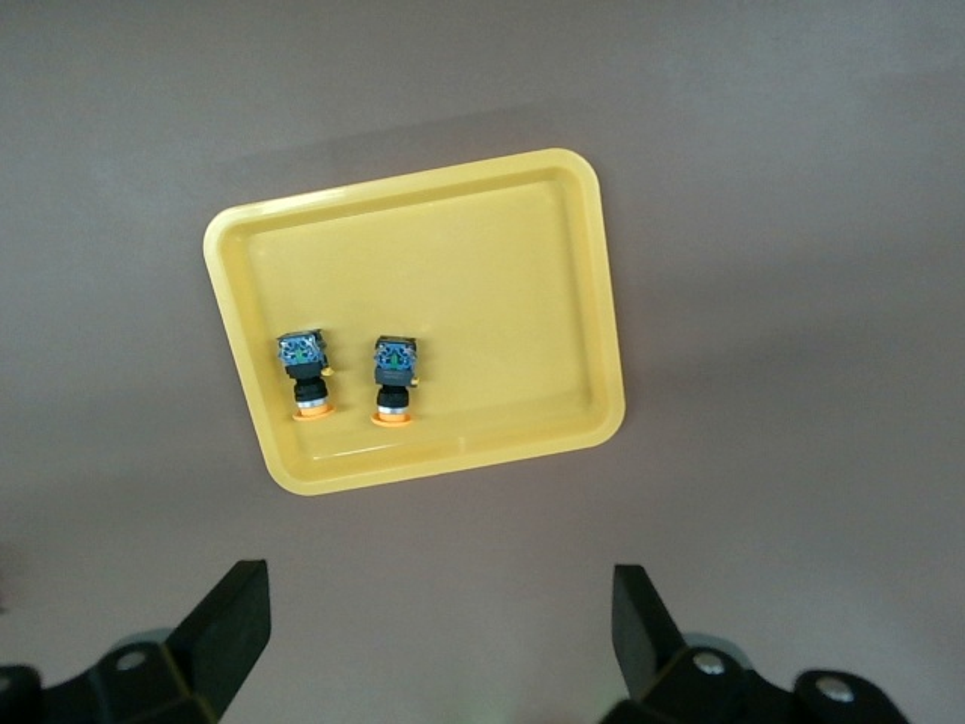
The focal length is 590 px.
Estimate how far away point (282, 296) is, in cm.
52.3
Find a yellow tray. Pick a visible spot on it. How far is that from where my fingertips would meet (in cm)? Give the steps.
Where the fingertips would meet: pixel (447, 576), depth ≈ 16.4 cm
Yellow tray: pixel (477, 260), depth ≈ 52.1 cm
Ahead = object depth − fingertip depth = 52.1 − 16.4 = 35.7 cm
Right of the fingertips ≈ 0.3 cm
Down from the fingertips ≈ -15.3 cm
Distance = √(ahead² + right² + down²) = √(35.7² + 0.3² + (-15.3)²) = 38.8 cm
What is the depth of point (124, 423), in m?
0.547
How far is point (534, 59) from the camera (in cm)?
47.9
